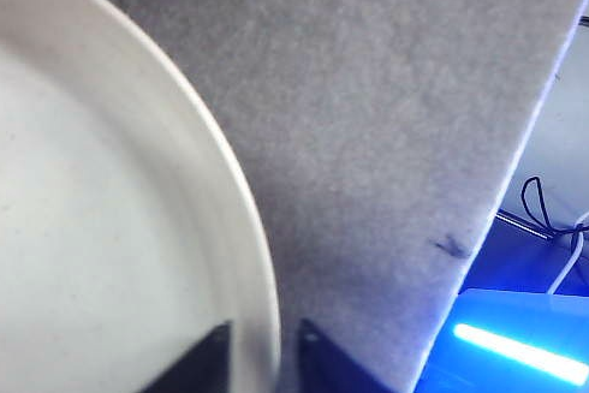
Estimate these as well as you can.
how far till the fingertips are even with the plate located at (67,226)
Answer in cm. 2.2
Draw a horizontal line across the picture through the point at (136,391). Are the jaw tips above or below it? above
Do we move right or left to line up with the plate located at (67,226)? left
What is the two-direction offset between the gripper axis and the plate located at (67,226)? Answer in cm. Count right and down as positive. [-5.3, -2.1]
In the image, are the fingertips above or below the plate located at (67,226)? below
